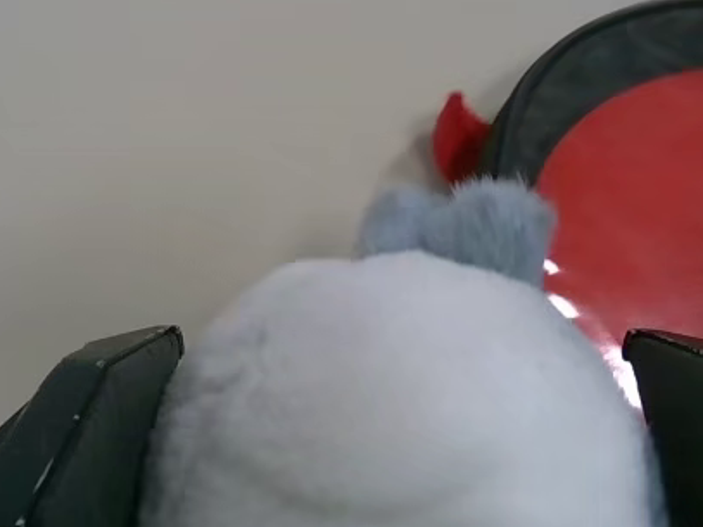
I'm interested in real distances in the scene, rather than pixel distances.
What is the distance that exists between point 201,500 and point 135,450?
0.039 ft

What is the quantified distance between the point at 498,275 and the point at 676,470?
0.111 ft

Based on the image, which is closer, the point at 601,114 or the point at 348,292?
the point at 348,292

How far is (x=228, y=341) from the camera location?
8.9 cm

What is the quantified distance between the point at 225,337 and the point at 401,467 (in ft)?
0.104

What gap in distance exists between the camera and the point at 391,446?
71mm

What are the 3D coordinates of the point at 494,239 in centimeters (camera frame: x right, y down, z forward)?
(2.2, -0.4, 10.5)

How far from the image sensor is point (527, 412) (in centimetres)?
7.7

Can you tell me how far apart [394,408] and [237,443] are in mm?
18

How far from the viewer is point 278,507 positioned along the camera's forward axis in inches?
2.75

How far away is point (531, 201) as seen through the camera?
0.111 meters

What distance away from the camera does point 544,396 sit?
0.259 feet

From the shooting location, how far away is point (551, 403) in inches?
3.11

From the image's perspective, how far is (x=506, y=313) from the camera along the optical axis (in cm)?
8.7

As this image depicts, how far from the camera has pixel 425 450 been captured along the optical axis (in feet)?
0.233

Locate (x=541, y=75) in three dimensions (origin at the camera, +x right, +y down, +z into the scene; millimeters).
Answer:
(51, -50, 186)

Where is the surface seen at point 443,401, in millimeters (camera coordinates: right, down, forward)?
(10, 15, 75)

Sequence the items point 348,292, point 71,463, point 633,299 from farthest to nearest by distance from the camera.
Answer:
point 633,299, point 348,292, point 71,463

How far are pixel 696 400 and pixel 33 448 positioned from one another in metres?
0.074

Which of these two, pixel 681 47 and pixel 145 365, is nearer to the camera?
pixel 145 365

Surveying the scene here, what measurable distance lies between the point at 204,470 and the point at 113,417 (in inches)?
0.46

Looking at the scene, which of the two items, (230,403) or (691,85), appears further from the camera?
(691,85)

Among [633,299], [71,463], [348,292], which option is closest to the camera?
[71,463]
